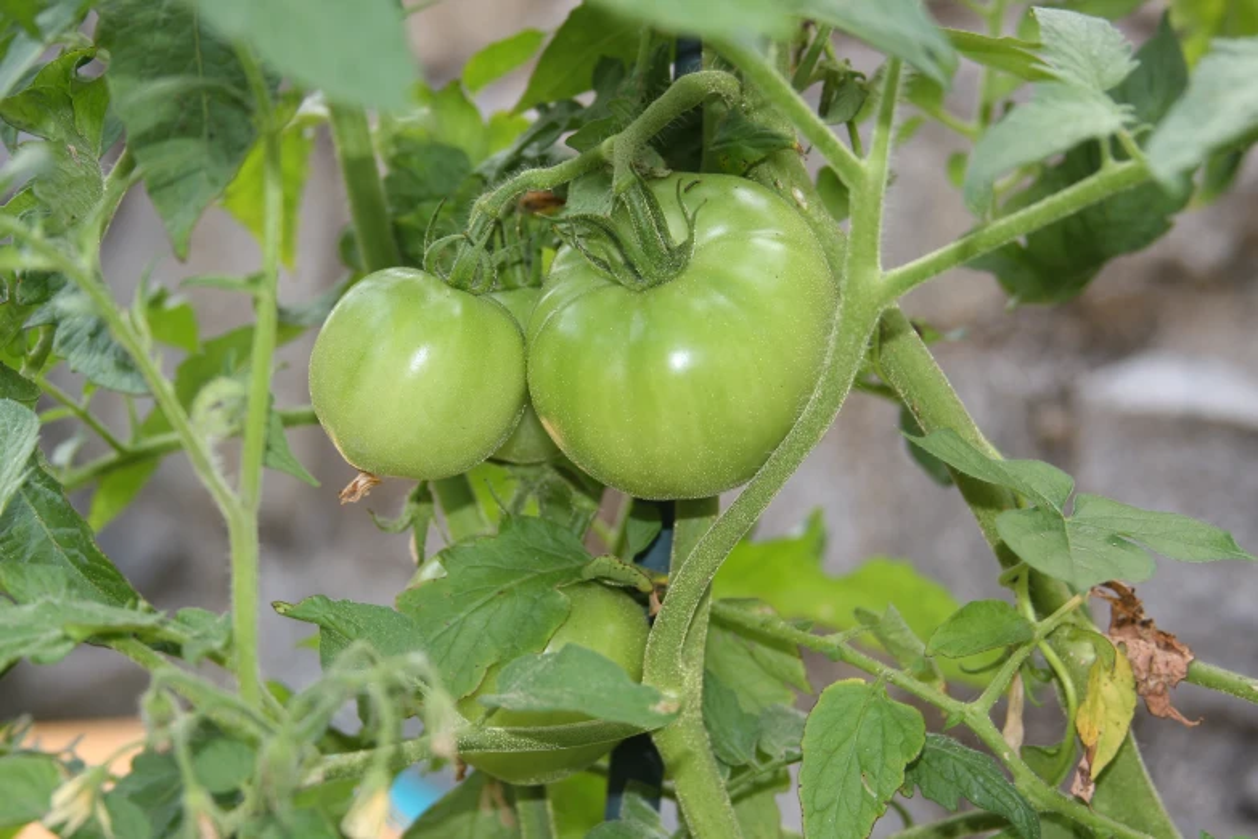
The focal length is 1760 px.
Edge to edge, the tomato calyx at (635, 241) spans 0.034 m.
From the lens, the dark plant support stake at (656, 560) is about 0.522 m away.
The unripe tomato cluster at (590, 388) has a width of 0.123 m.
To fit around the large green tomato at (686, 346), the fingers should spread 0.082 m.
